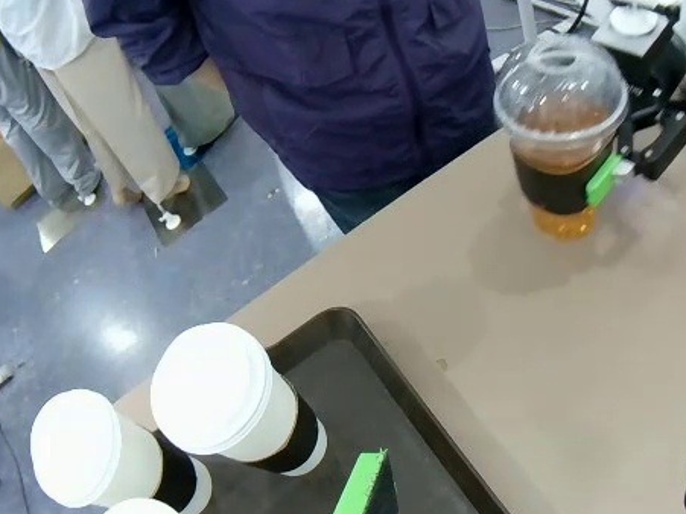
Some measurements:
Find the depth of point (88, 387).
1.72 m
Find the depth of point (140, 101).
1.73 m
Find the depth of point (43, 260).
2.16 m
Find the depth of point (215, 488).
0.49 m
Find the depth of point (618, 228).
0.50 m
